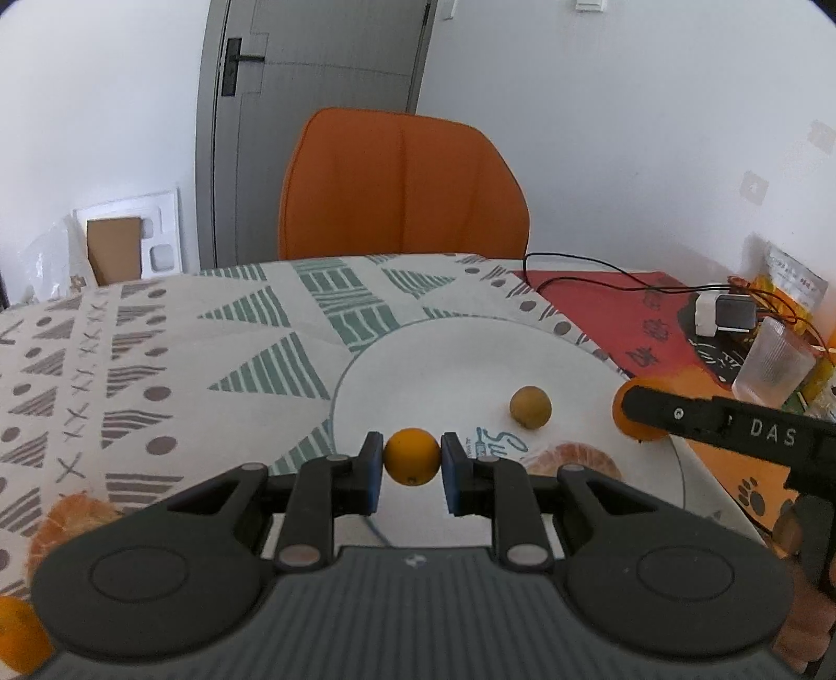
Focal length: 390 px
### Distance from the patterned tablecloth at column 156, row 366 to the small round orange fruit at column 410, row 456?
I get 20.3 centimeters.

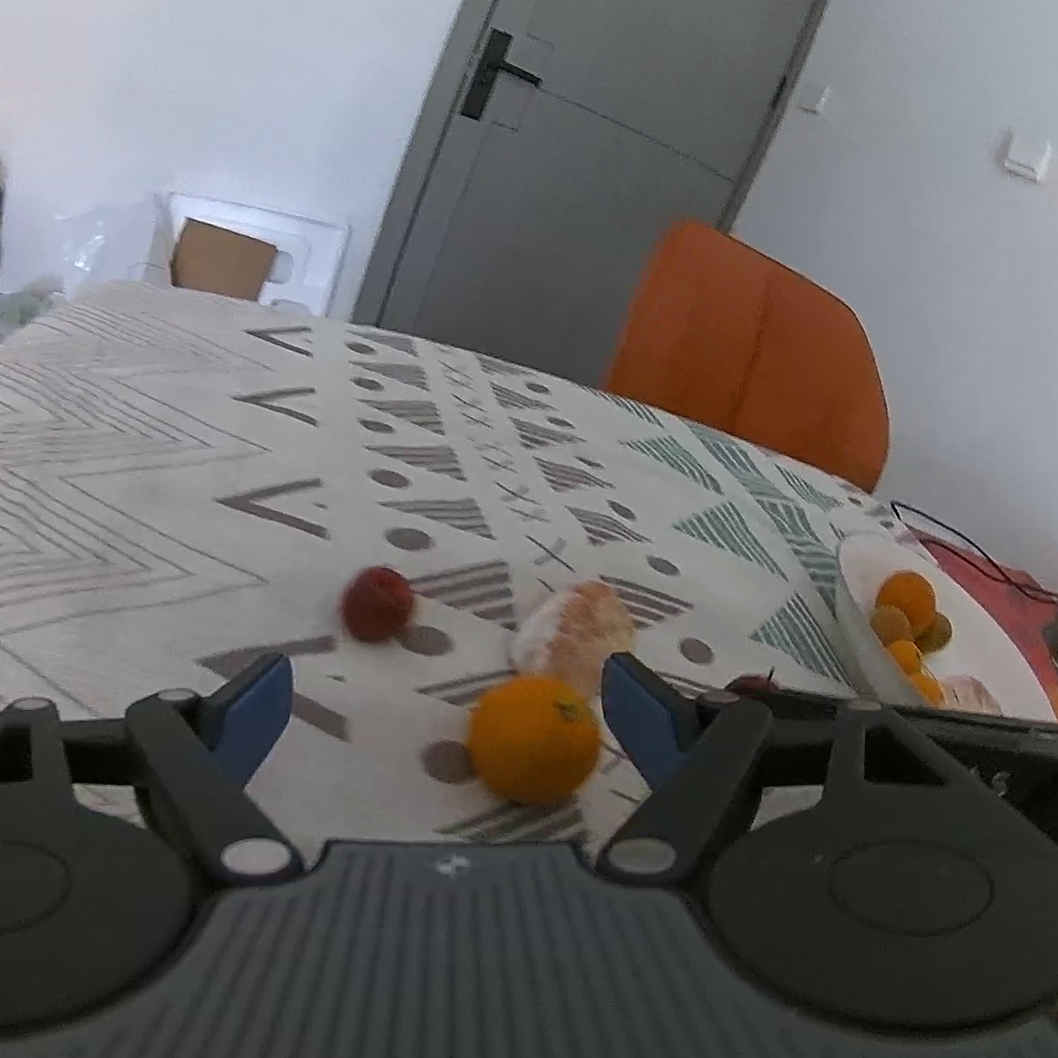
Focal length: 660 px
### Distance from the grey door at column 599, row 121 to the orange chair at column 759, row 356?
I get 96.5 centimeters.

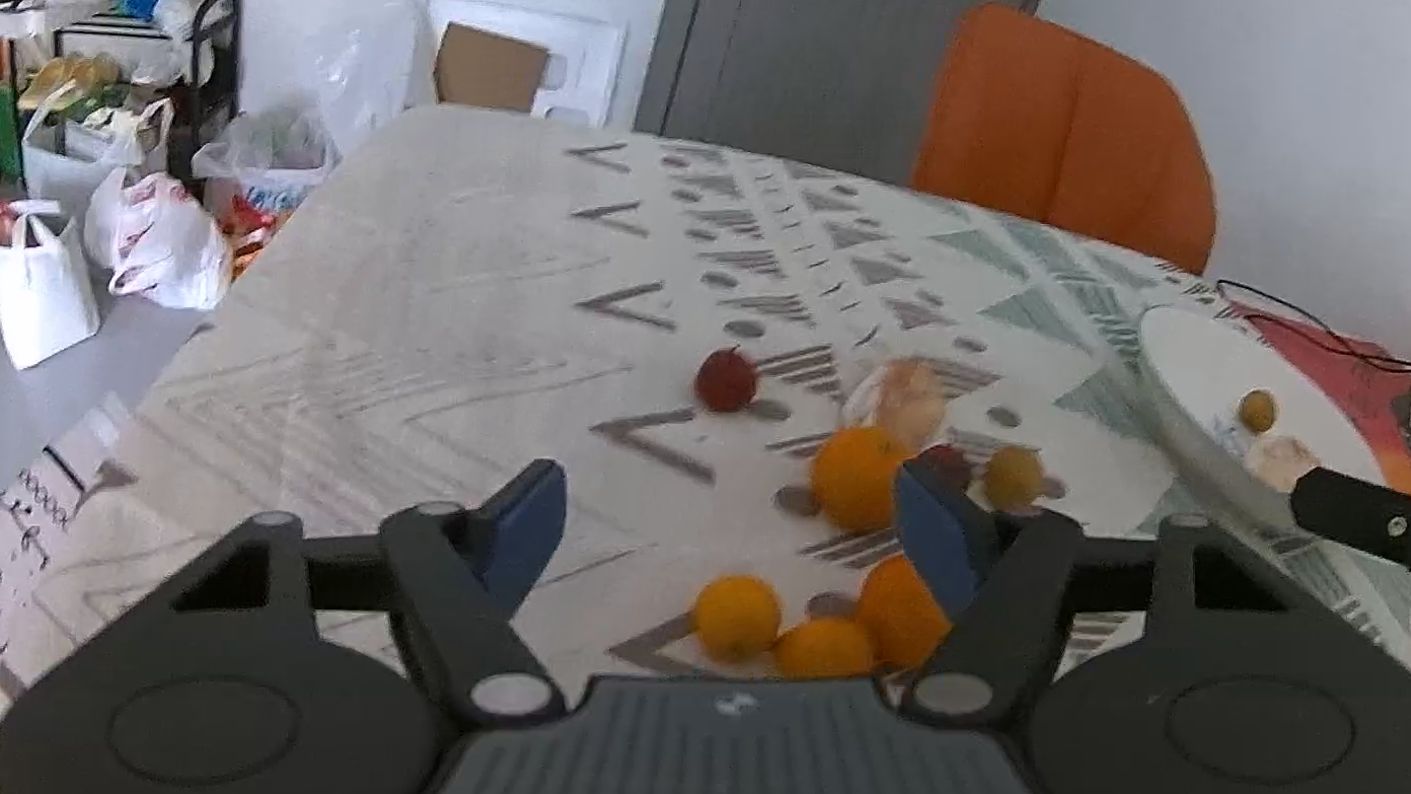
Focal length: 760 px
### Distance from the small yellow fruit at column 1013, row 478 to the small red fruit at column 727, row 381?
I get 12.1 centimeters.

